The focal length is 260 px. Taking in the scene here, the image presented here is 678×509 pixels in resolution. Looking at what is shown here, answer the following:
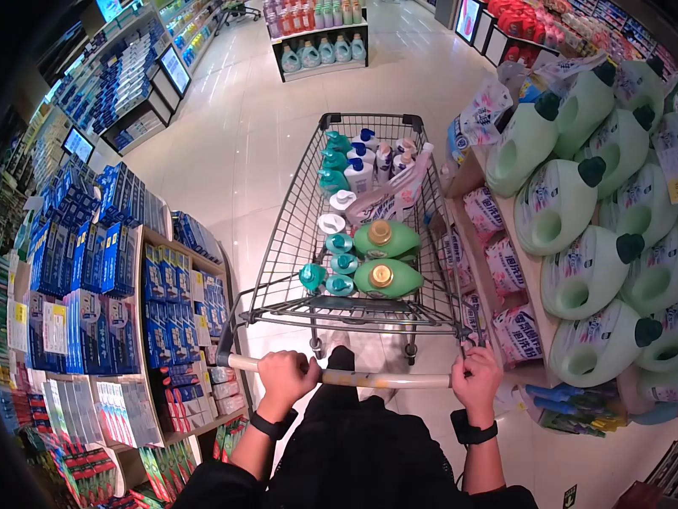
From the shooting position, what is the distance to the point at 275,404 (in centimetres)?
36.5

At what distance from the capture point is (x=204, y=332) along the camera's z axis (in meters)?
1.068

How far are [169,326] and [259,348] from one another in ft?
2.202

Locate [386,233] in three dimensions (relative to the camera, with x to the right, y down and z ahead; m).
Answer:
(0.125, -0.056, 0.676)

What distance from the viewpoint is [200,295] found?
3.718 ft

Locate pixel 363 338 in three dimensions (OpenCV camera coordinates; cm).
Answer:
(12.7, 45.4, 135.9)

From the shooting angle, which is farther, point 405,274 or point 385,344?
point 385,344

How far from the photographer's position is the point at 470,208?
965 mm

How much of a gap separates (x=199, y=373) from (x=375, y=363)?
0.902 metres

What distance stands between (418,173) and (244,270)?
1.269m

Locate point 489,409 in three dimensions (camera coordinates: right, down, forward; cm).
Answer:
(24.5, 26.1, 32.5)

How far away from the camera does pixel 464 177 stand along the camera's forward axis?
0.869 metres

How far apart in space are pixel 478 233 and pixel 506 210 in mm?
321

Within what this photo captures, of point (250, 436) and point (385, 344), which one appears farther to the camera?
point (385, 344)

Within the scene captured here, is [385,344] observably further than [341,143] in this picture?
Yes

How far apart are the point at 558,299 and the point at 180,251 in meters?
1.421

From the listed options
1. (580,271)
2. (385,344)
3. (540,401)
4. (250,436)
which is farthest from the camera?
(385,344)

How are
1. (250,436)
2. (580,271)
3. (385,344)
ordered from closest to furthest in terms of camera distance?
1. (250,436)
2. (580,271)
3. (385,344)

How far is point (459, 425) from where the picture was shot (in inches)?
14.15

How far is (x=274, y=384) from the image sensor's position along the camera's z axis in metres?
0.377

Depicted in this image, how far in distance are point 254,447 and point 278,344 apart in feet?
3.442

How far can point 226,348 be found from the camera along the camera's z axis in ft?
1.527

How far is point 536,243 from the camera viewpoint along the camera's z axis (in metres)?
0.536
